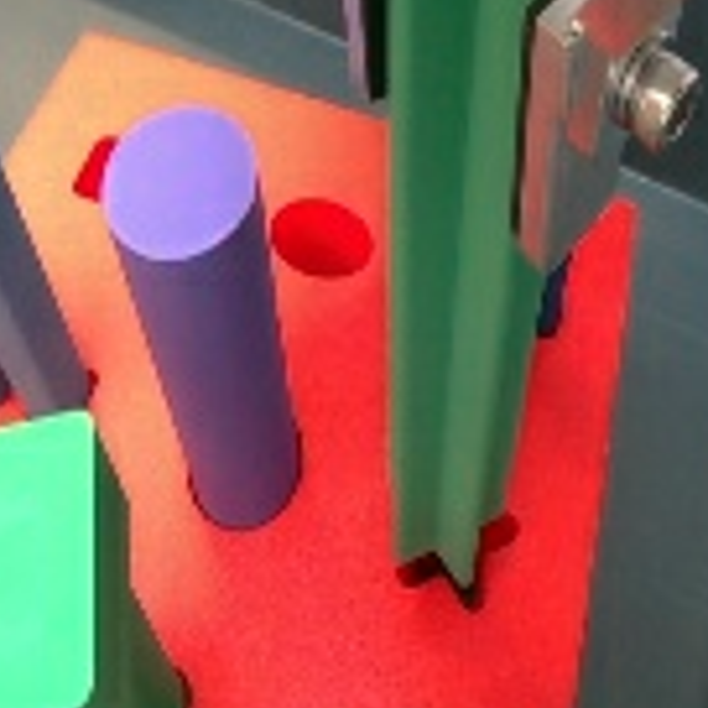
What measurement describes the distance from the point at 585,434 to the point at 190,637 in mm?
128

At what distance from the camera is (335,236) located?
0.311 meters

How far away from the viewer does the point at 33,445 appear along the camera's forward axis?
149 millimetres

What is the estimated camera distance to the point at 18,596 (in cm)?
13.8

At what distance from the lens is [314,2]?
402mm

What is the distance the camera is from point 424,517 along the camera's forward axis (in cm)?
21.6

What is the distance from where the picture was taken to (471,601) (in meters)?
0.236

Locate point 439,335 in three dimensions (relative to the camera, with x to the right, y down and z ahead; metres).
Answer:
(0.018, -0.003, 0.171)

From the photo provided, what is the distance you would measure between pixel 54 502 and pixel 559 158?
0.094 m

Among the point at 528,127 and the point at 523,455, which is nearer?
the point at 528,127

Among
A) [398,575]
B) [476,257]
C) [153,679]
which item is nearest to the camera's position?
[476,257]

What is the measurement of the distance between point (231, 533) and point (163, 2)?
253 millimetres

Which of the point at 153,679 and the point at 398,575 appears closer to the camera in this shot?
the point at 153,679

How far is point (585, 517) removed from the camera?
246 millimetres

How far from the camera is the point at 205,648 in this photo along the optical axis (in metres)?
0.236

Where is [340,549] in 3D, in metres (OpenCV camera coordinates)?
(-0.003, 0.043, 0.246)

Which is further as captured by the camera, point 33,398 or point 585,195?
point 33,398

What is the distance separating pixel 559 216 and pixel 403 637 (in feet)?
0.443

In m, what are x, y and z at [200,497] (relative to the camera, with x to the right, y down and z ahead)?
(-0.044, 0.031, 0.243)

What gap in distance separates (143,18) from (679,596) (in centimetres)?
32.3

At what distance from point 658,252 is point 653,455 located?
0.253 ft

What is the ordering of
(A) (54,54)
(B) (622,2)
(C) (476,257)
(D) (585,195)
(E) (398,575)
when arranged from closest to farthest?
(B) (622,2) → (D) (585,195) → (C) (476,257) → (E) (398,575) → (A) (54,54)

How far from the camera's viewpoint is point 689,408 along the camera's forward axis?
1.038ft
